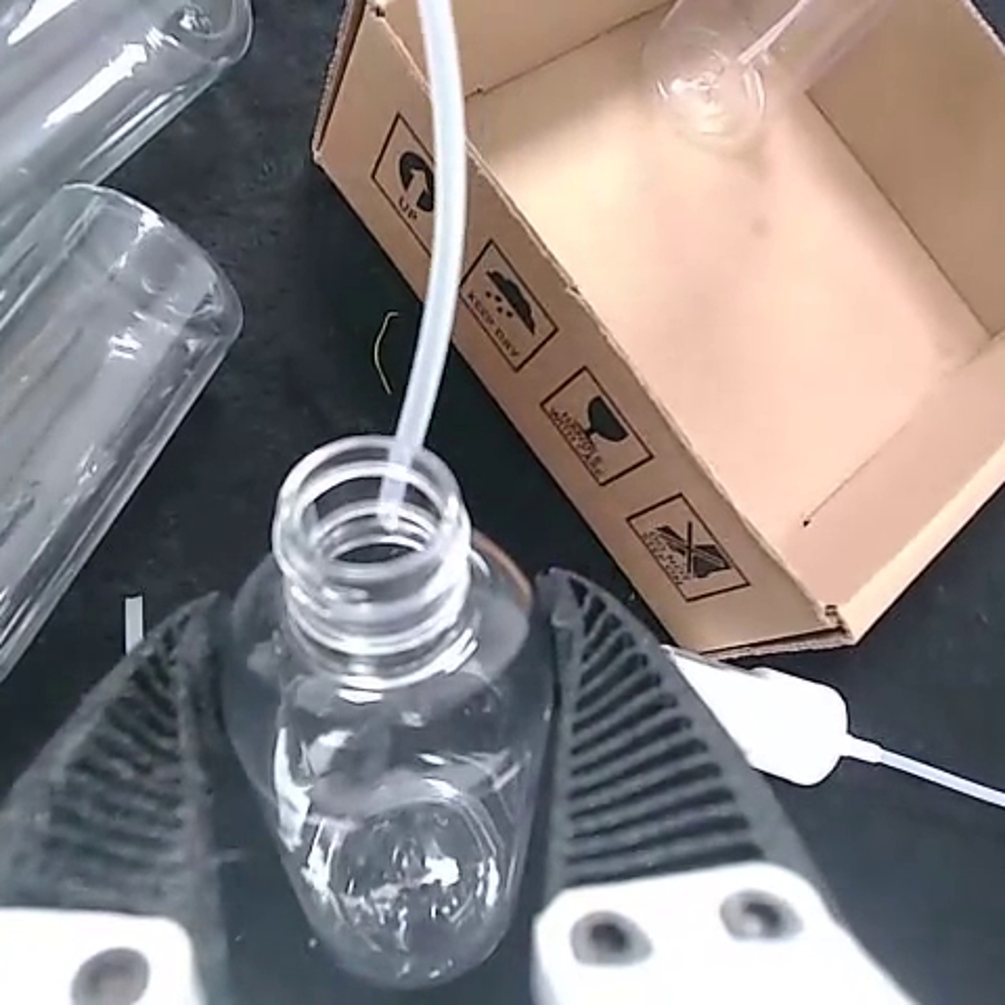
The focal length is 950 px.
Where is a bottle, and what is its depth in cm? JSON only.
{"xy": [386, 650], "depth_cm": 10.7}
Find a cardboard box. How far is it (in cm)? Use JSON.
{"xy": [779, 356], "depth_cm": 25.4}
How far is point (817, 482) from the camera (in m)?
0.246
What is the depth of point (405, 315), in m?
0.226
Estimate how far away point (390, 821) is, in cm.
11.6
